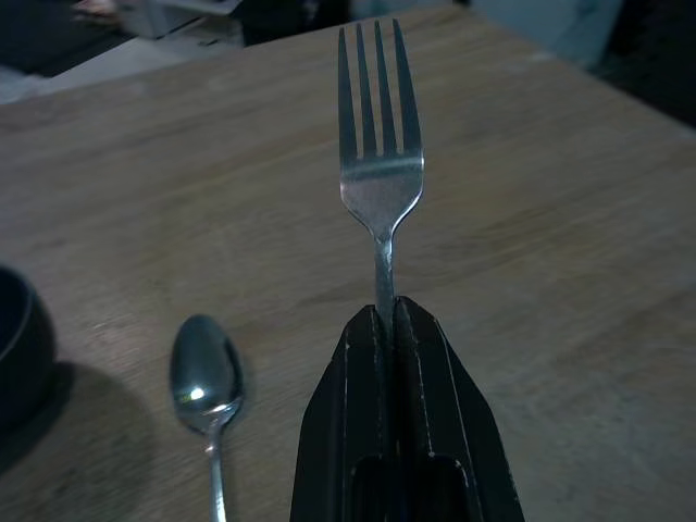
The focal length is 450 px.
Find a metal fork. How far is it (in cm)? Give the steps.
Position in the image: (381, 185)
Edge pixels: (340, 181), (422, 179)
Span in pixels = sqrt((422 - 340)^2 + (181 - 179)^2) = 82 px
Physical span: about 2.4 cm
Depth = focal length * physical span / span in pixels = 450 * 2.4 / 82 = 13.2 cm
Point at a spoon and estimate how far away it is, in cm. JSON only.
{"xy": [207, 385], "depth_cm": 23.3}
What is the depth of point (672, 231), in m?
0.31
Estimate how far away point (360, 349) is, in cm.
8.4
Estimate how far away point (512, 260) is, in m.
0.30
